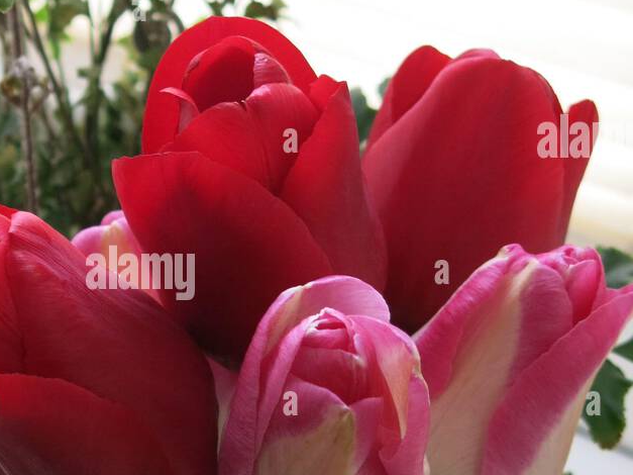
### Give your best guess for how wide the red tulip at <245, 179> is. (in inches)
2.1 in.

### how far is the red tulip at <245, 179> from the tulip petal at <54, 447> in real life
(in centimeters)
7.1 cm.

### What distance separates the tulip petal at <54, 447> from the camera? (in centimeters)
45.1 cm.

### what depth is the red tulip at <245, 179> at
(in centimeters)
45.2 cm.

